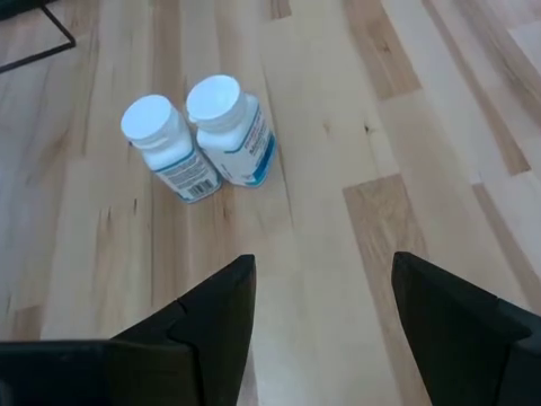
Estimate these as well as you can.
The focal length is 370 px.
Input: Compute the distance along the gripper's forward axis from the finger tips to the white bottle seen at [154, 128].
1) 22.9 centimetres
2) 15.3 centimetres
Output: 2
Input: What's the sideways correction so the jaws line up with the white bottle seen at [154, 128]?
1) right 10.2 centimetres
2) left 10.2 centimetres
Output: 2
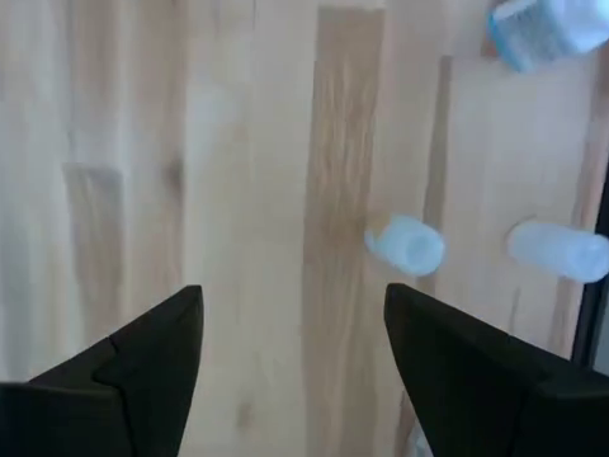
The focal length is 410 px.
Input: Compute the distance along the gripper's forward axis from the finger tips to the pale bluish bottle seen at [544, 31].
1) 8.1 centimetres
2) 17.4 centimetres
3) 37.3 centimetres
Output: 2
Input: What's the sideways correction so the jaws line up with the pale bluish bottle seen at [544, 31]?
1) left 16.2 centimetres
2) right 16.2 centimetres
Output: 2
